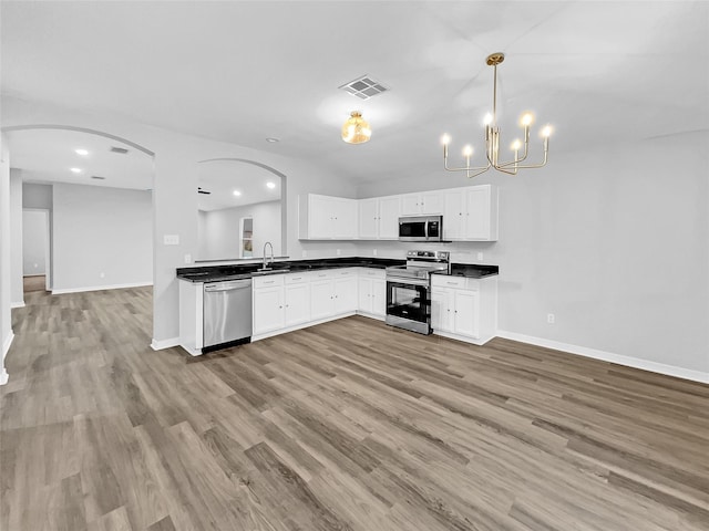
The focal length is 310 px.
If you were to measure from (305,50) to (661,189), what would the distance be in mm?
4021

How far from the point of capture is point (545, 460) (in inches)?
81.4

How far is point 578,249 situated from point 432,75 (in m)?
2.96

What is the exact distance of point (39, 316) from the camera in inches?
219

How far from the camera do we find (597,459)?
81.8 inches

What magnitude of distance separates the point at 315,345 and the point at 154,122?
11.1 ft

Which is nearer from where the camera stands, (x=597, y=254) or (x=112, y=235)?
(x=597, y=254)

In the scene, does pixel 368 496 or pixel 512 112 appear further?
pixel 512 112

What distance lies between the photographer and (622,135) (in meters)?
3.56

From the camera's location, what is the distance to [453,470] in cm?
197

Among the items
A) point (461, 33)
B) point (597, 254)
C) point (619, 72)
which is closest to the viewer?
point (461, 33)

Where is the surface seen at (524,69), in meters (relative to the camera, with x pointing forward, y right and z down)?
(2.53, 1.37, -1.58)

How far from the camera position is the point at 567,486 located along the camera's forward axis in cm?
185

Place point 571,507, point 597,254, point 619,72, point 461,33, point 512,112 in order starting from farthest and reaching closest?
1. point 597,254
2. point 512,112
3. point 619,72
4. point 461,33
5. point 571,507

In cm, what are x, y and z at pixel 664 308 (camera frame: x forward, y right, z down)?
(351, 346, 48)

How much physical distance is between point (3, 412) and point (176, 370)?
4.15 feet

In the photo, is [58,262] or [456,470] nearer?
[456,470]

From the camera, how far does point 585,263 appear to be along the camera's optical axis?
3.99 m

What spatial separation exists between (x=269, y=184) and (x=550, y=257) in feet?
19.3

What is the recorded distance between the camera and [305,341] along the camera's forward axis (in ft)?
14.6

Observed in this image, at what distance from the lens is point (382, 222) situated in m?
5.83

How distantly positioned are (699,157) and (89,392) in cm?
650

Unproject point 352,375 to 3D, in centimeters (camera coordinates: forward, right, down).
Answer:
(333, -2, 117)
